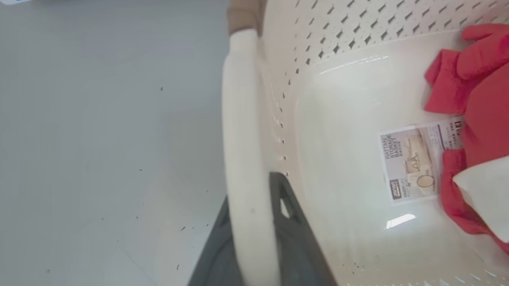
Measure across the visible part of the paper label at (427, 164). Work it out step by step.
True size ≈ 5.5 cm
Endpoints: (419, 125), (434, 195)
Size in the image = √((434 - 419)² + (195 - 125)²) = 72 px
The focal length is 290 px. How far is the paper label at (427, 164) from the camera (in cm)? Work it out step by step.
Depth = focal length × true size / size in the image = 290 × 5.5 / 72 = 22.2 cm
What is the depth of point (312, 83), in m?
0.220
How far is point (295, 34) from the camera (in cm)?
16.0
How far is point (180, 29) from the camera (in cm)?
22.2
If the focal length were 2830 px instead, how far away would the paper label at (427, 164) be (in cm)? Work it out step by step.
Depth = focal length × true size / size in the image = 2830 × 5.5 / 72 = 216.2 cm
